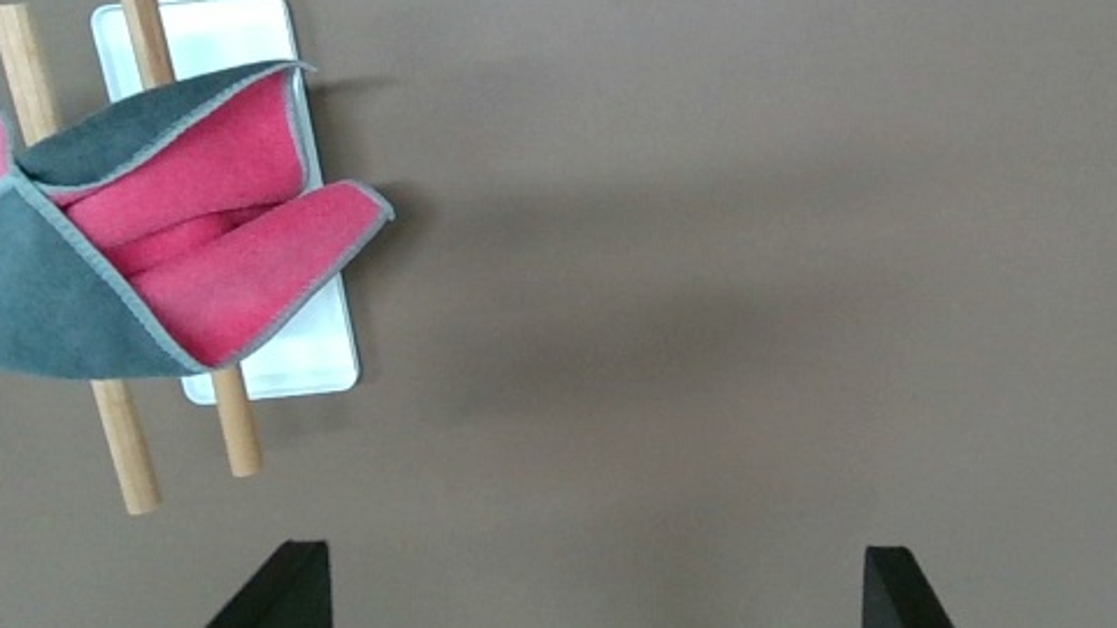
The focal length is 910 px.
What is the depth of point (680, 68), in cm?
51.4
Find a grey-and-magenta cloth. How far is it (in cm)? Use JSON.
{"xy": [147, 245], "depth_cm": 40.2}
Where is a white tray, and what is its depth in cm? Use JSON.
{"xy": [215, 31], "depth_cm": 49.4}
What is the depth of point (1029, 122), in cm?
52.9
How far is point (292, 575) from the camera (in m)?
0.135
